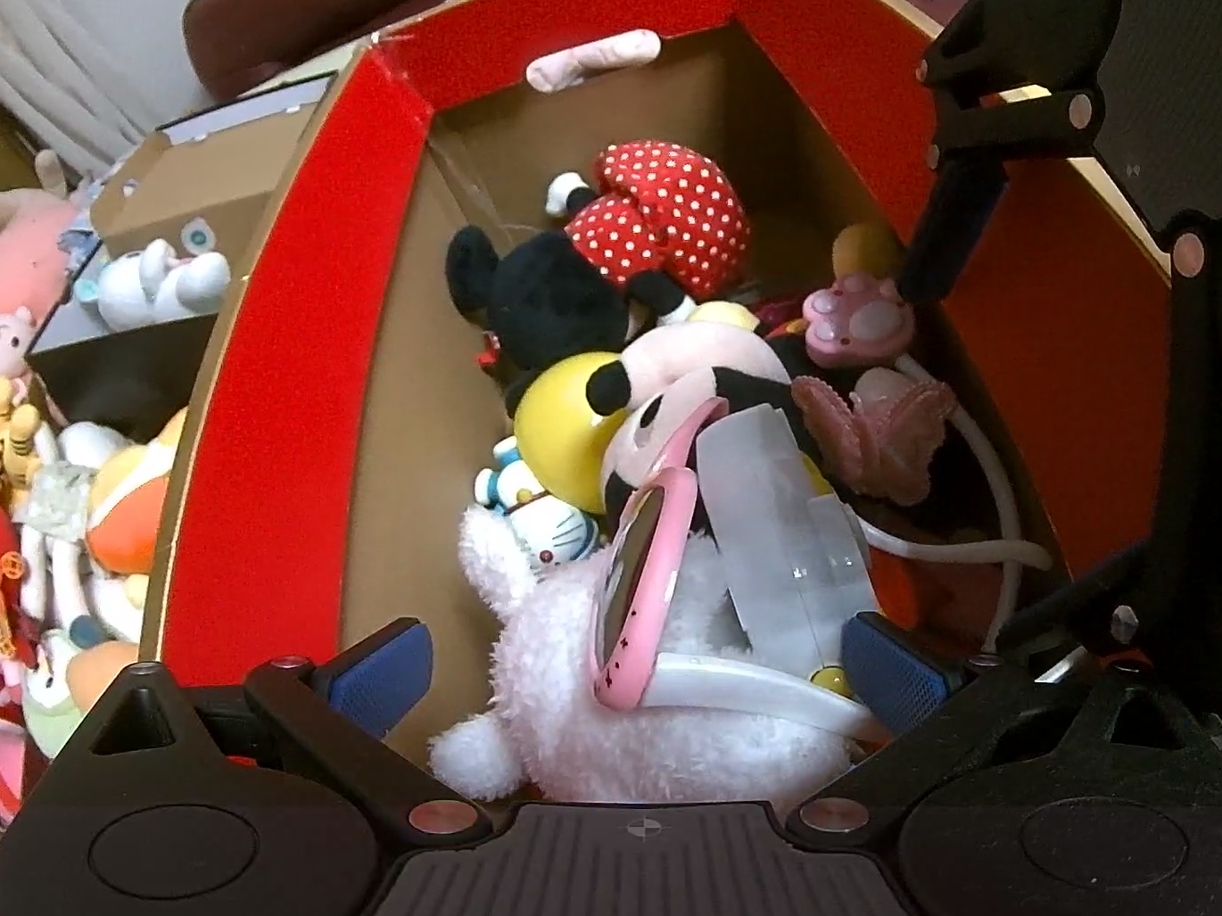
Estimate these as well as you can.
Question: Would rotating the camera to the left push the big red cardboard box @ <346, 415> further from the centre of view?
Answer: no

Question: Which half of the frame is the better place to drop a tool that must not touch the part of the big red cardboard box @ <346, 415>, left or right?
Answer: right

